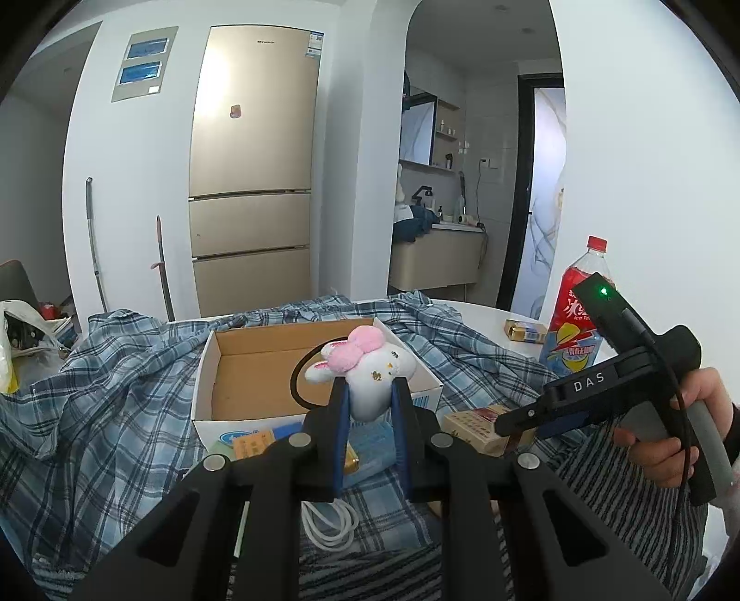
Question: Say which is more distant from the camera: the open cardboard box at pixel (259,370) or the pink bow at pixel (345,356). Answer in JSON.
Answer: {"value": "open cardboard box"}

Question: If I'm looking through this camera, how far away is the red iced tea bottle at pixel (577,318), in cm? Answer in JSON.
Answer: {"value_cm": 31.4}

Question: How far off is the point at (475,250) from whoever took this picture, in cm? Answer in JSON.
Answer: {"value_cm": 185.7}

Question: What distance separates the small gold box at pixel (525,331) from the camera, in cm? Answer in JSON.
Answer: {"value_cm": 46.3}

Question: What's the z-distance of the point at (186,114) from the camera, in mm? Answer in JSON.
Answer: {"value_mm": 1018}

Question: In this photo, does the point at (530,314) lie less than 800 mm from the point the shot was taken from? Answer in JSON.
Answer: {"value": false}

